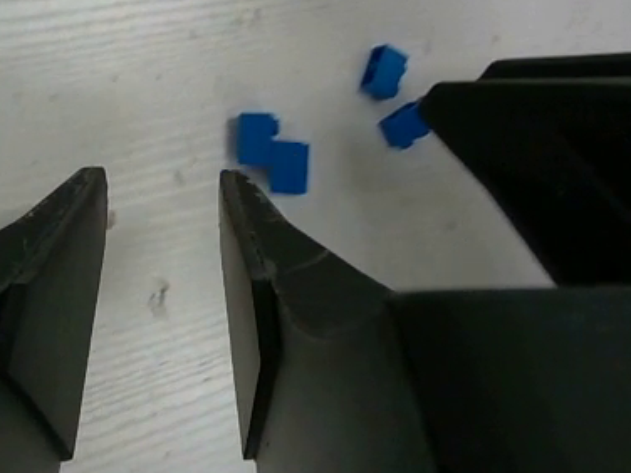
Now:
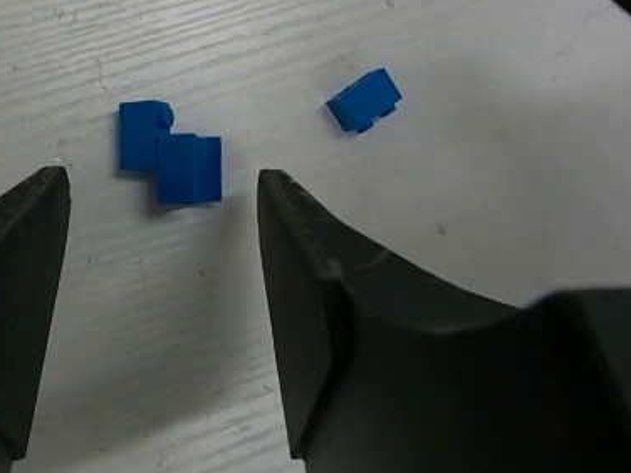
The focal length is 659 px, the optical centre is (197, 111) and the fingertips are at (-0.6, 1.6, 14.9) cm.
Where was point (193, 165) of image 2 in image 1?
[290, 165]
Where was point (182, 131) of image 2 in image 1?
[283, 137]
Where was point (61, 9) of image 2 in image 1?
[194, 32]
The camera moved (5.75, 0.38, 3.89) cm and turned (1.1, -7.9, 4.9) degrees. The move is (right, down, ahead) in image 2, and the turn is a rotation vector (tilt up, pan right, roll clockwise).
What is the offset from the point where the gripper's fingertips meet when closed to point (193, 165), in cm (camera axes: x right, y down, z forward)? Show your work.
In image 1: (290, 165)
Lens distortion: small
Corrected for the turn = (290, 165) rotated by (-1.1, 7.9, -4.9) degrees = (390, 167)
Parallax in x = 390 - 193 = 197 px
Pixels from centre = 390 - 197 = 193 px
Depth = (focal length · move right - pixels from centre · move ahead) / parallax = (659 · 5.75 - 193 · 3.89) / 197 = (3789.25 - 750.77) / 197 = 3038.48 / 197 = 15.4 cm
Right of the camera = (x - centre x) · depth / focal length = (193 - 197) · 15.4 / 659 = -0.1 cm
Down from the camera = (y - centre y) · depth / focal length = (165 - 111) · 15.4 / 659 = 1.3 cm
From the fingertips = (right, down, depth) - fingertips = (-0.1, 1.3, 15.4) - (-0.6, 1.6, 14.9) = (0.5, -0.3, 0.5) cm
Between the fingers? maybe
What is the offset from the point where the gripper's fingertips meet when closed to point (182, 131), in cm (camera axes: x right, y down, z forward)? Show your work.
In image 1: (283, 137)
Lens distortion: small
Corrected for the turn = (283, 137) rotated by (-1.1, 7.9, -4.9) degrees = (380, 139)
Parallax in x = 380 - 182 = 198 px
Pixels from centre = 380 - 197 = 183 px
Depth = (focal length · move right - pixels from centre · move ahead) / parallax = (659 · 5.75 - 183 · 3.89) / 198 = (3789.25 - 711.87) / 198 = 3077.38 / 198 = 15.5 cm
Right of the camera = (x - centre x) · depth / focal length = (182 - 197) · 15.5 / 659 = -0.4 cm
Down from the camera = (y - centre y) · depth / focal length = (131 - 111) · 15.5 / 659 = 0.5 cm
From the fingertips = (right, down, depth) - fingertips = (-0.4, 0.5, 15.5) - (-0.6, 1.6, 14.9) = (0.2, -1.1, 0.6) cm
Between the fingers? maybe
